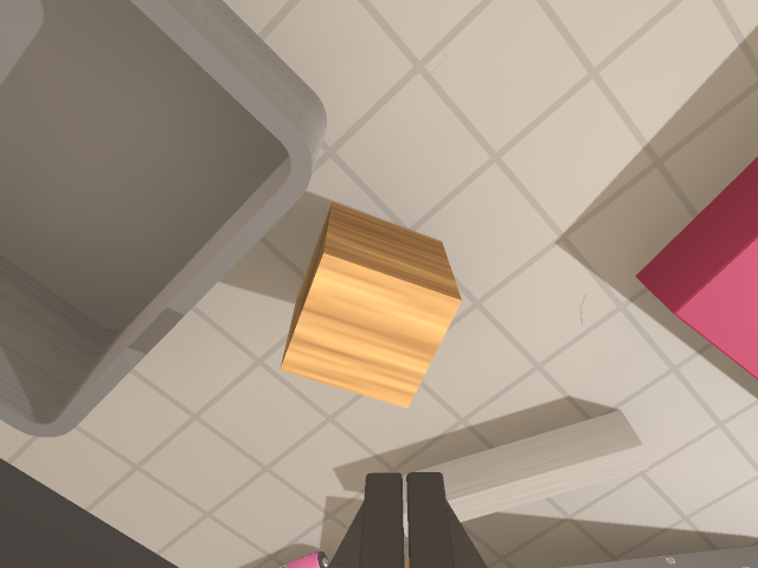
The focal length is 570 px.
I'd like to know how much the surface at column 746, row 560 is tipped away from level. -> about 90 degrees
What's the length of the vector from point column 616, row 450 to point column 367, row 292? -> about 11.7 centimetres
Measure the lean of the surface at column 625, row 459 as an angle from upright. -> about 90 degrees
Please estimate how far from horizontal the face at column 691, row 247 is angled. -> about 90 degrees
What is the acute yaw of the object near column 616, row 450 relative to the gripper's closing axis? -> about 18 degrees
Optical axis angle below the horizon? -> about 64 degrees
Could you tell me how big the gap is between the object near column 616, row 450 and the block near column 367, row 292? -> about 6.2 centimetres
